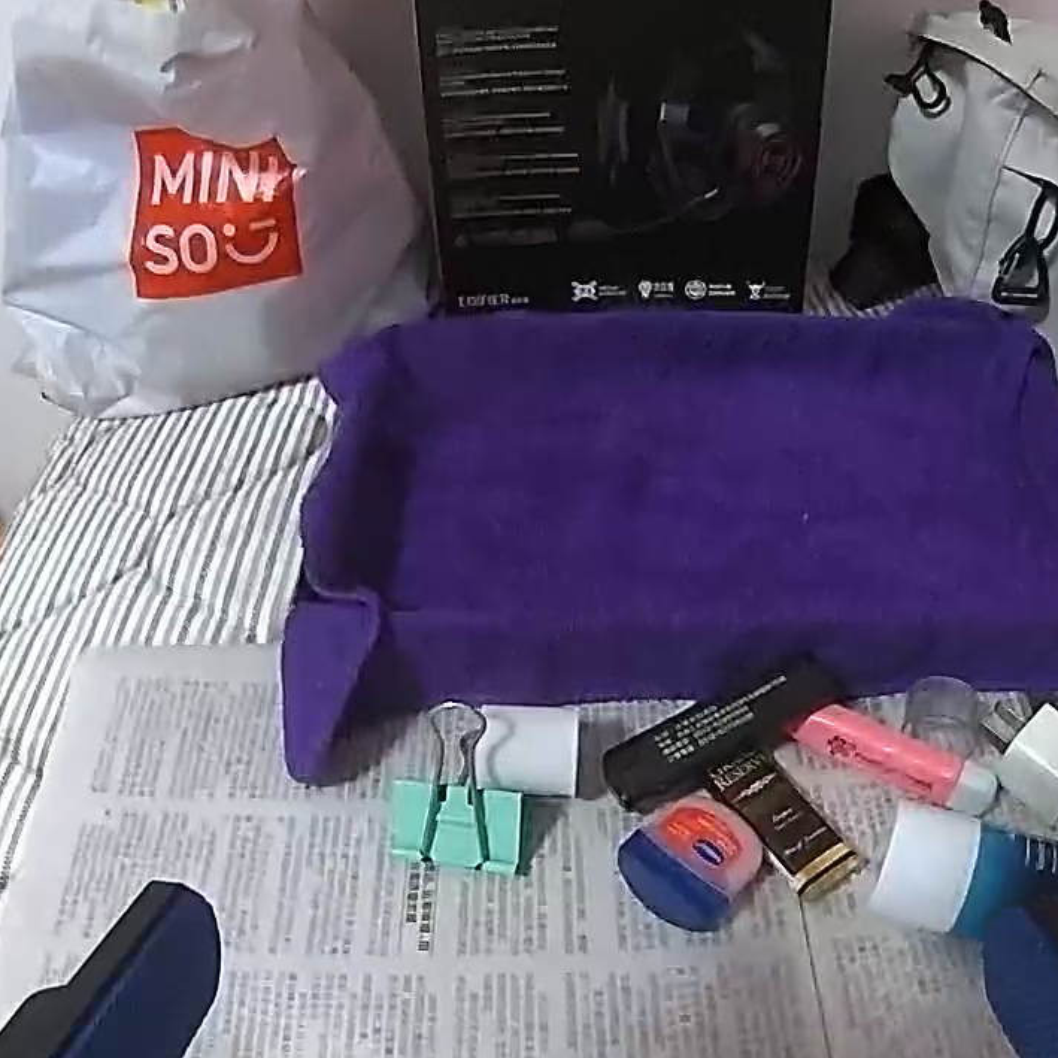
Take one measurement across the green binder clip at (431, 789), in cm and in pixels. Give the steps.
Real size ≈ 3.5 cm
Opposite edges: (388, 789), (499, 789)
Size in the image = 499 - 388 = 111 px
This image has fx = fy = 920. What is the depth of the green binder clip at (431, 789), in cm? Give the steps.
Distance = focal length · real size / size in the image = 920 · 3.5 / 111 = 29.0 cm
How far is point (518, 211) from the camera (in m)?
0.46
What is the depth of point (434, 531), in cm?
37.9
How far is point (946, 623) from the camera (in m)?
0.30
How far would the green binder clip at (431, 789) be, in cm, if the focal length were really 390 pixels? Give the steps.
Distance = focal length · real size / size in the image = 390 · 3.5 / 111 = 12.3 cm
